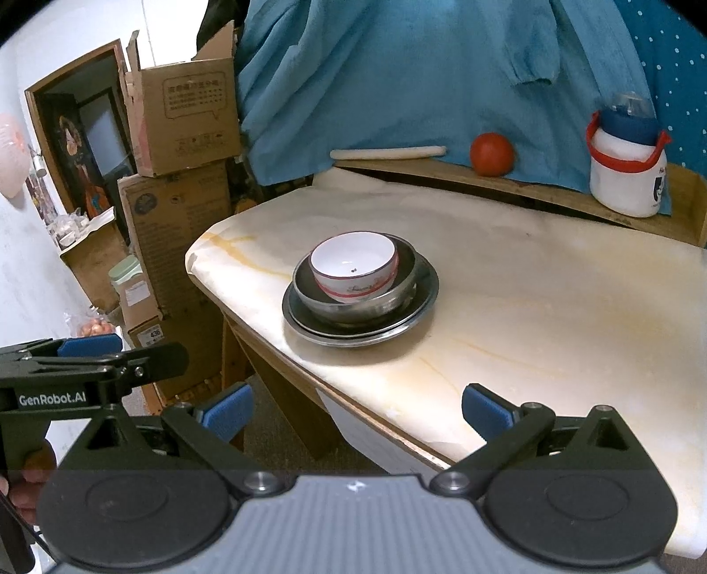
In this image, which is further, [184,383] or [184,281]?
[184,383]

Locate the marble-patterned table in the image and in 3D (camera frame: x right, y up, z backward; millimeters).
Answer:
(553, 309), at (203, -5, -296)

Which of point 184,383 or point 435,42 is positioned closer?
point 435,42

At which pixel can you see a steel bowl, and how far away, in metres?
[398,294], 0.286 metres

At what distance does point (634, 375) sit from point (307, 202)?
0.589 m

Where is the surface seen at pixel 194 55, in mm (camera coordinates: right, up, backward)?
(-381, 586, -531)

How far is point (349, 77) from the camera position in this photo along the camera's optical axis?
1.617 ft

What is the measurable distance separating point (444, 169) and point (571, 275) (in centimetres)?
27.1

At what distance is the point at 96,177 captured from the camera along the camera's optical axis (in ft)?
8.260

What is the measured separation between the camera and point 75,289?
162.7 centimetres

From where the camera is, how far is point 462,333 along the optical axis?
0.298 meters

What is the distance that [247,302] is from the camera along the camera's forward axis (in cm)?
38.6

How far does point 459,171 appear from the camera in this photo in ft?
1.547

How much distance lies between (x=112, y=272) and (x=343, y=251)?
2.001 m

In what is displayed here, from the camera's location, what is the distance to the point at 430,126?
0.519 metres

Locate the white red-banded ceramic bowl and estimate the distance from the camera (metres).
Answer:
[354, 267], 0.296 metres

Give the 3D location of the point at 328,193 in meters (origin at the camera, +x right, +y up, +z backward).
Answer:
(-0.057, 0.225, -0.629)

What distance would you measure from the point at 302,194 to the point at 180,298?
1.067ft

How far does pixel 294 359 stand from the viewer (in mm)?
311

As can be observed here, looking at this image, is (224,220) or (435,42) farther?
(224,220)
